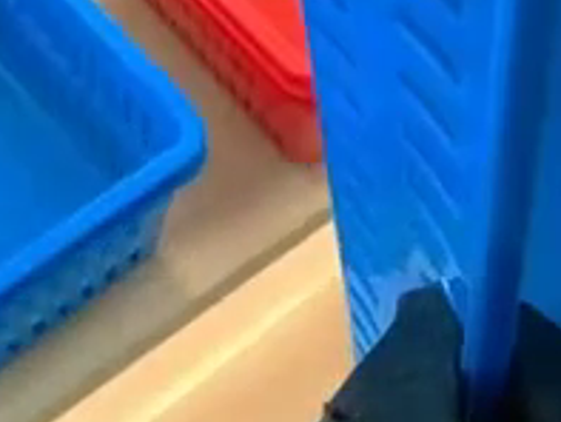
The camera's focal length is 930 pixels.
Work out how far the spot at [166, 235] is from the camera's viewpoint. No need to be exact. Reply in plain English. -> The distance between the lens and the spot at [166, 235] is 26 centimetres.
What is the Euclidean distance between the spot at [35, 101] and the spot at [98, 183]? No need to be exact. Reply in plain English. -> The Euclidean distance from the spot at [35, 101] to the spot at [98, 183] measures 3 centimetres.
Give me the depth of the spot at [78, 343]. No need to be exact. Reply in plain English. -> From the look of it, the spot at [78, 343] is 25 centimetres from the camera.
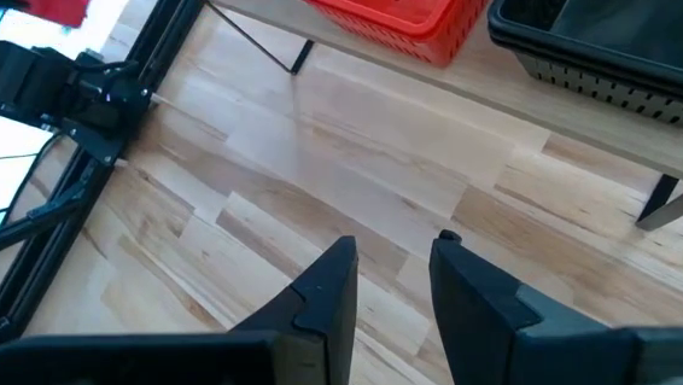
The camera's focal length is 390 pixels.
Work out how far the spot at [58, 75] is from the camera's viewpoint. No need to be exact. Reply in plain English. -> The distance between the lens and the spot at [58, 75] is 49 centimetres.
What is the Euclidean distance between the spot at [377, 42] and the spot at [296, 244]? No need to be exact. Reply in plain English. -> The Euclidean distance from the spot at [377, 42] to the spot at [296, 244] measures 24 centimetres.
Give me the depth of the spot at [520, 74]. No need to be exact. Reply in plain English. -> From the look of it, the spot at [520, 74] is 22 centimetres from the camera.
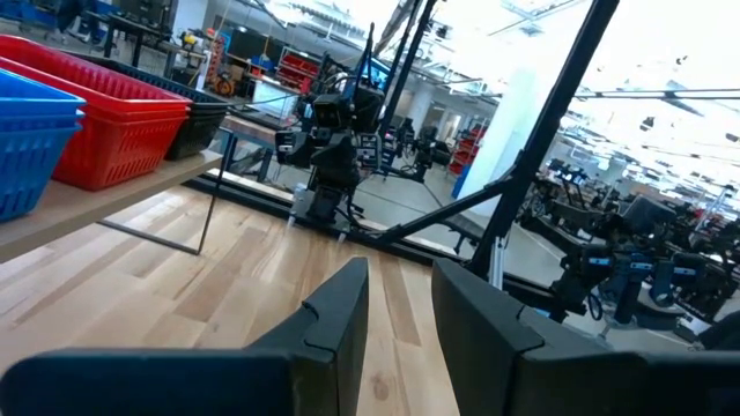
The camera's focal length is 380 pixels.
Work out how far the spot at [182, 195] is from the camera's viewpoint. No need to be exact. Reply in plain English. -> The distance between the lens and the spot at [182, 195] is 69 centimetres.
What is the Euclidean distance between the spot at [481, 19] and the spot at [501, 276]? No need to be exact. Reply in plain English. -> The Euclidean distance from the spot at [481, 19] to the spot at [501, 276] measures 419 centimetres.
Give me the depth of the spot at [501, 276]. No need to be exact. Reply in plain English. -> From the look of it, the spot at [501, 276] is 77 centimetres from the camera.
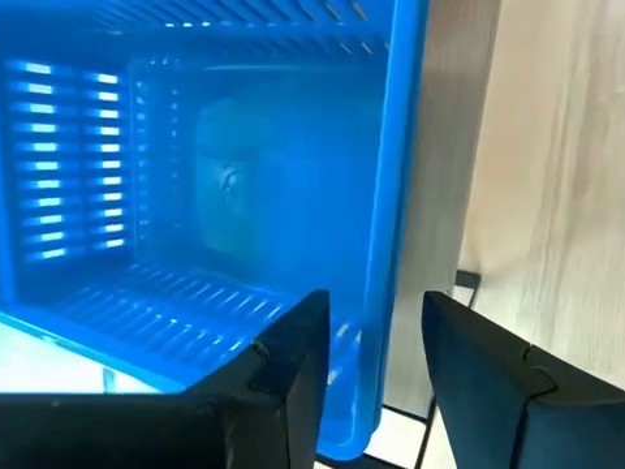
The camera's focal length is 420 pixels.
Work out how far the spot at [551, 39] is from the camera's viewpoint. No need to be exact. Reply in plain English. -> The distance between the lens and the spot at [551, 39] is 24 centimetres.
What is the Euclidean distance between the spot at [162, 145] and the spot at [138, 201]? No need to be exact. Reply in plain English. -> The Euclidean distance from the spot at [162, 145] to the spot at [138, 201] measures 4 centimetres.
Give me the depth of the spot at [486, 64]. No need to be exact. Reply in plain English. -> From the look of it, the spot at [486, 64] is 13 centimetres from the camera.
